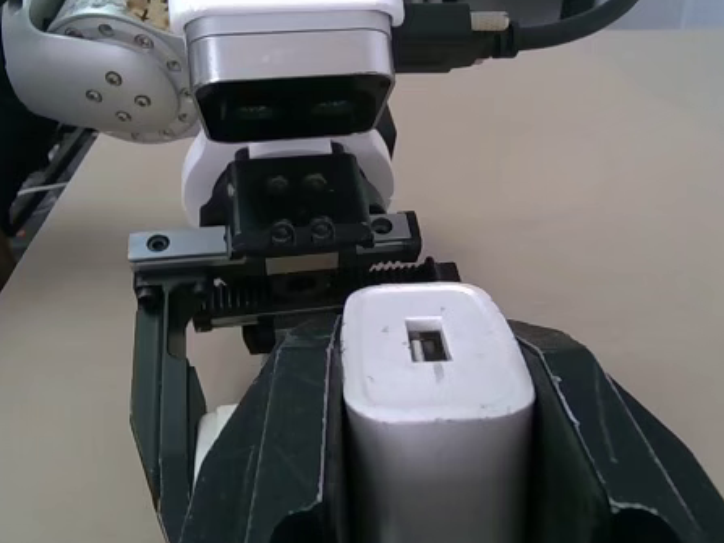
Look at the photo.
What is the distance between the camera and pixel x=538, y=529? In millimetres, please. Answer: 72
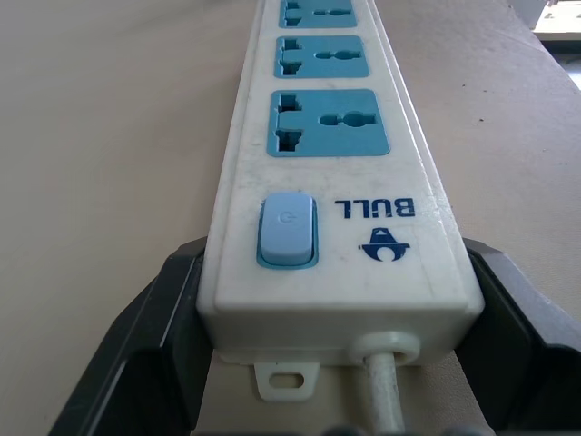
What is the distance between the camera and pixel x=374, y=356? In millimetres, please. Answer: 75
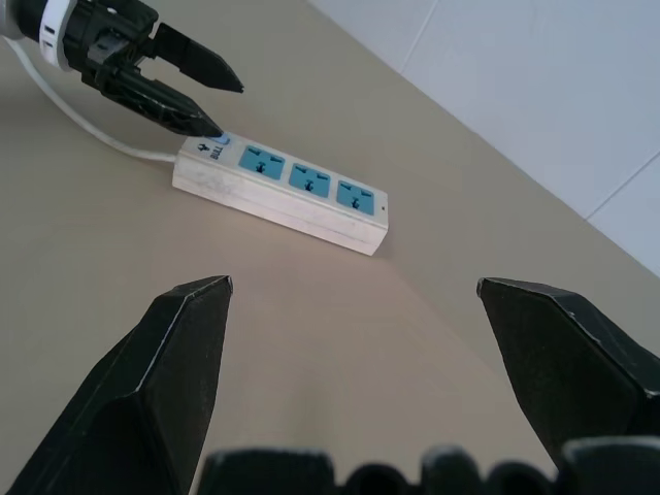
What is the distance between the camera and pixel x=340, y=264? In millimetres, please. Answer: 342
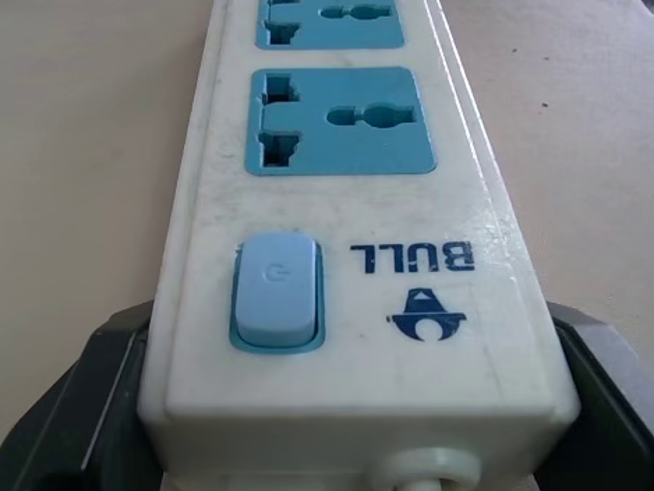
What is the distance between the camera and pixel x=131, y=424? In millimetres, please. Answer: 66
